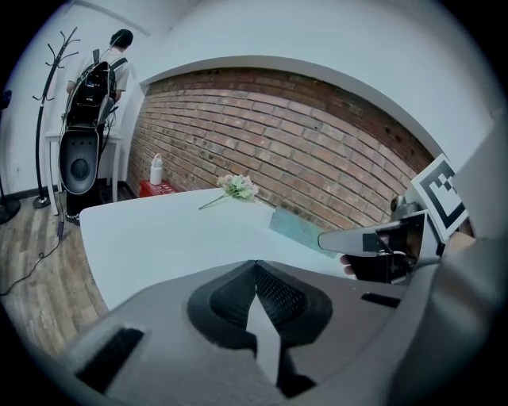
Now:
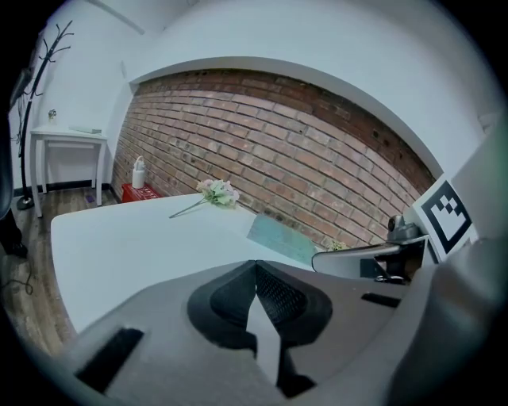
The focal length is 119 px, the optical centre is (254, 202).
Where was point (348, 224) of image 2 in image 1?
[361, 217]
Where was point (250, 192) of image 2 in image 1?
[268, 186]
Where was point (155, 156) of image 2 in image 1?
[172, 154]
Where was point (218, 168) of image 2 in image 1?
[236, 164]
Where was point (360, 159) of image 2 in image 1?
[373, 155]
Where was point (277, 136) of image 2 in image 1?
[293, 133]
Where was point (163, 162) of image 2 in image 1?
[180, 159]
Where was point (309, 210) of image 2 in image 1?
[325, 204]
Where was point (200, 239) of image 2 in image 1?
[228, 228]
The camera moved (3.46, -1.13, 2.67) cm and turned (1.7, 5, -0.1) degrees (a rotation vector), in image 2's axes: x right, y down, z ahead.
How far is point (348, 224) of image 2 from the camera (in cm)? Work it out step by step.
In image 1: (361, 217)
Lens distortion: too large to triangulate
Depth ≈ 47.4 cm
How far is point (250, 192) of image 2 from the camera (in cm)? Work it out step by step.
In image 1: (268, 186)
Lens distortion: small
With the camera's turn undone = (268, 186) rotated by (-1.7, -5, 0.1) degrees = (258, 190)
Parallax in x = 258 - 250 = 8 px, too small to triangulate
Depth ≈ 56.8 cm
